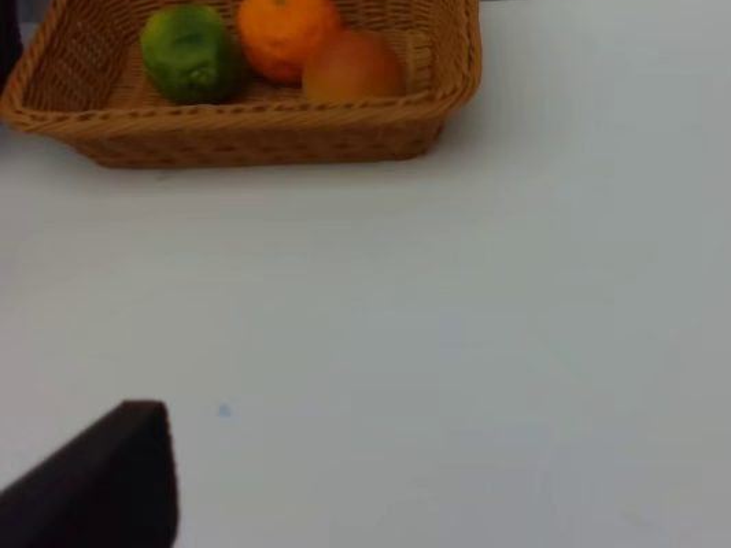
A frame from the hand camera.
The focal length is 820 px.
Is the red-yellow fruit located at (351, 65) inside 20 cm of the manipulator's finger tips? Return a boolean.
false
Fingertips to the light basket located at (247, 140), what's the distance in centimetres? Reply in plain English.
Distance is 42.2 cm.
